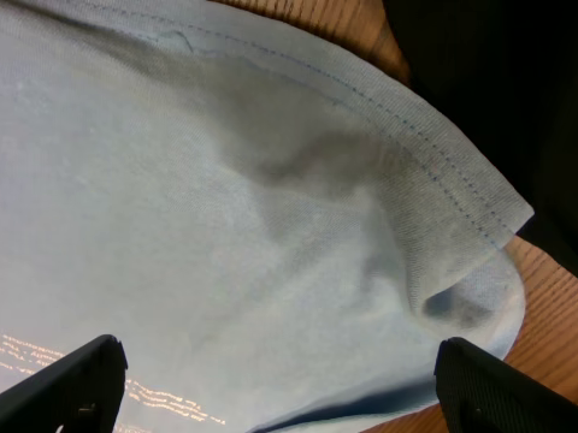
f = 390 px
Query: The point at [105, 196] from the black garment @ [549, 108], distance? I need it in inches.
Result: 6.7
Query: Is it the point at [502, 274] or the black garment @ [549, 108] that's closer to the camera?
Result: black garment @ [549, 108]
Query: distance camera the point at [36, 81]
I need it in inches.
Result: 5.8
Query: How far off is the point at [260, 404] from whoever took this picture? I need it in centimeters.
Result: 25.1
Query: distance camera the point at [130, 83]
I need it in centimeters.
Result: 14.1
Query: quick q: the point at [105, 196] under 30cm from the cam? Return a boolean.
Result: true
